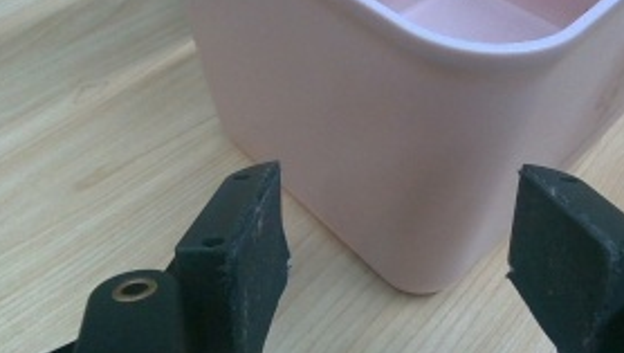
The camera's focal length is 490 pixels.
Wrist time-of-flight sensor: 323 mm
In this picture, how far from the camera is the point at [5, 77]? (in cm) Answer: It's roughly 29.8 cm from the lens.
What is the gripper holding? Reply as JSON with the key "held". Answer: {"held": null}
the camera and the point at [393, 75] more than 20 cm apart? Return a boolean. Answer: false
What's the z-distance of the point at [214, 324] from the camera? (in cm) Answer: Close to 7.6 cm.
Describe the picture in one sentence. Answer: A pink, open-topped container with rounded corners stands on a light wooden surface, with two dark gripper fingers open in front of it.
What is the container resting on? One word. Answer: Table
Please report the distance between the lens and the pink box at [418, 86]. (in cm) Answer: 11.4 cm, roughly.
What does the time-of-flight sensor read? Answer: 323 mm
